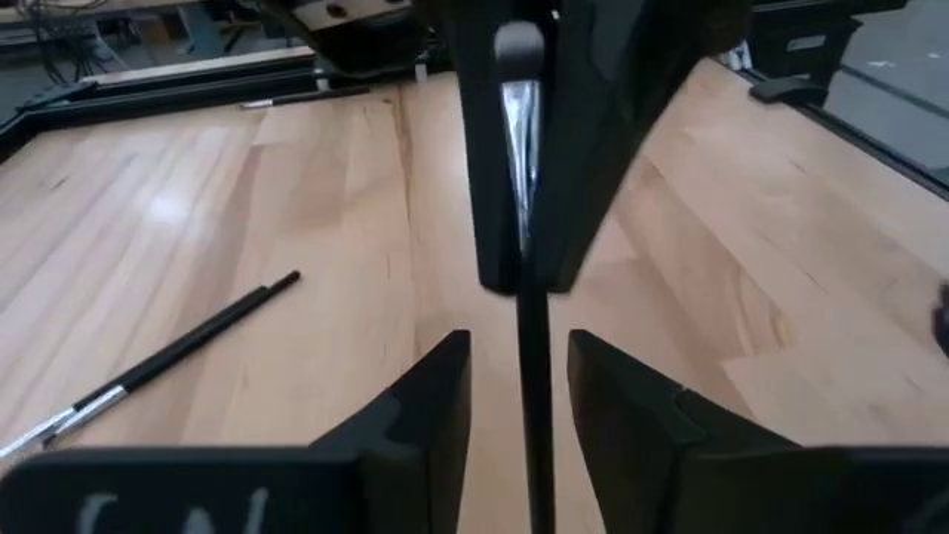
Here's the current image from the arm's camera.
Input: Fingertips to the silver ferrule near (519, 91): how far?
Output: 0.057 meters, roughly.
